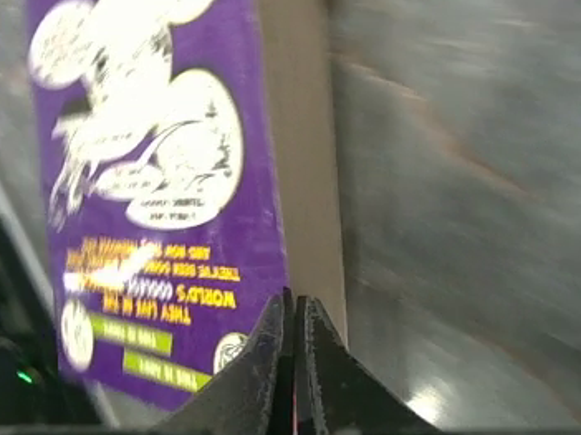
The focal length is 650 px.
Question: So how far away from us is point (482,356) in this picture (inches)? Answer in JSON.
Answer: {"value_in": 5.5}

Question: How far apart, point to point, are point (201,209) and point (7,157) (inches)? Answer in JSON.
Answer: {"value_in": 7.6}

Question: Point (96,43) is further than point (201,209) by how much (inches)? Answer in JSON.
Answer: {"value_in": 1.1}

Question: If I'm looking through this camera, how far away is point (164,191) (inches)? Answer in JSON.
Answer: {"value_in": 7.1}

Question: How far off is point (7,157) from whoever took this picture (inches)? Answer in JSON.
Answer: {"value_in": 12.7}

